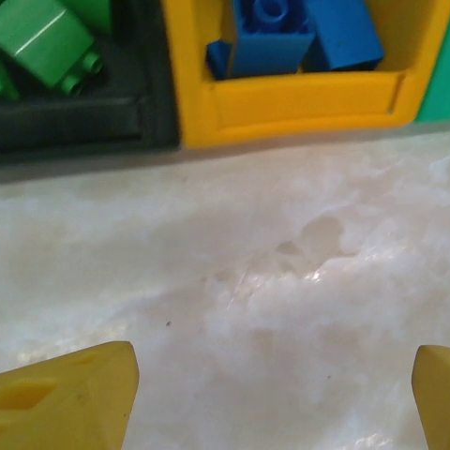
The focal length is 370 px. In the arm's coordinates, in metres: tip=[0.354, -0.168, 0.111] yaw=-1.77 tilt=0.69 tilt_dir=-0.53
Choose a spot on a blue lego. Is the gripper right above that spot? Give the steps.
Blue lego: at (346, 44)
Where the gripper would land: (225, 331)
Error right in the picture ≈ 0.053 m
Error up in the picture ≈ 0.143 m
Picture right, in the arm's axes = (cos(yaw), sin(yaw)) = (cos(-1.77), sin(-1.77)) = (-0.198, -0.980)
Picture up, in the arm's axes = (-sin(yaw), cos(yaw)) = (0.980, -0.198)
Move = error right × picture right + error up × picture up = 0.053 × (-0.198, -0.980) + 0.143 × (0.980, -0.198) = (0.130, -0.080) m
Target = tip + move = (0.354, -0.168) + (0.130, -0.080) = (0.484, -0.248) m
Length of the move = √(0.130² + (-0.080)²) = 0.153 m
Lined up (within 0.02 m)? 0.153 ≥ 0.02, so no
